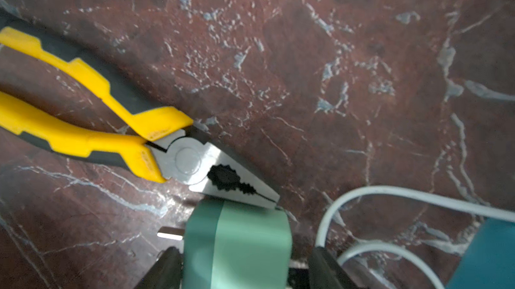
1. I need the offset from my fingertips to the pliers along my own left/right, up/down and forward/back axes. Don't use digits.
left three centimetres, up four centimetres and forward two centimetres
